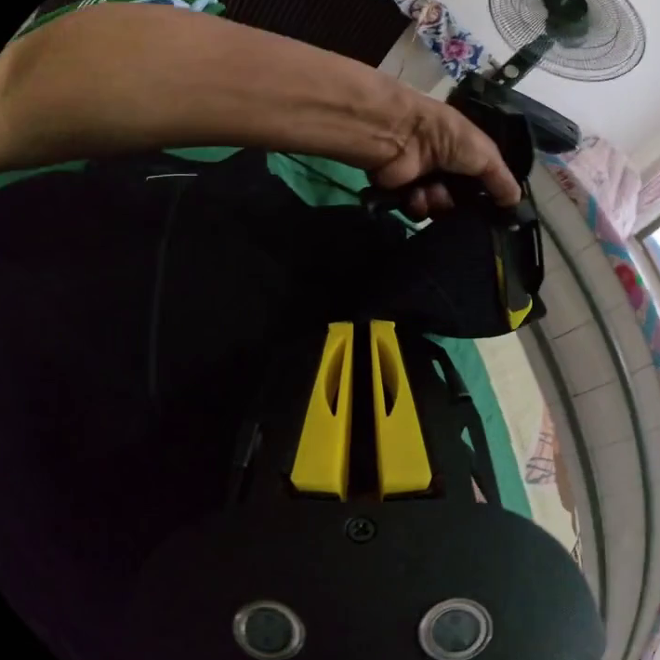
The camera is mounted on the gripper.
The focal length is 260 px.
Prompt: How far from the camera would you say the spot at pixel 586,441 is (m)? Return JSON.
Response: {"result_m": 0.698}

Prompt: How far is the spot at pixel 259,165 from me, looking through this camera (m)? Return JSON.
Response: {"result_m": 0.344}

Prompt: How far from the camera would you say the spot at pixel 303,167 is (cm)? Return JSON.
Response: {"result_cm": 44.0}

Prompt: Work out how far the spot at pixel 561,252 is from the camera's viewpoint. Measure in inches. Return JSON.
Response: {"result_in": 30.8}

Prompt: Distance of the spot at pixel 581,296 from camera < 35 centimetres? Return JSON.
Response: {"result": false}

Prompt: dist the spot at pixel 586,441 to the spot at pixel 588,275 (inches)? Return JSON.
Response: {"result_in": 28.1}

